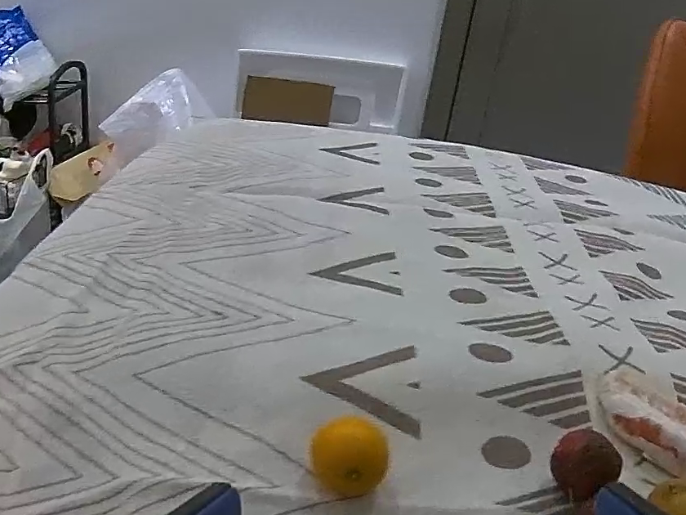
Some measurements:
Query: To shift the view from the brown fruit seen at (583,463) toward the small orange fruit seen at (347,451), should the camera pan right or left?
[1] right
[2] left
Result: 2
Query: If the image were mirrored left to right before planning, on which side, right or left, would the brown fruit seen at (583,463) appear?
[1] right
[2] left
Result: 2
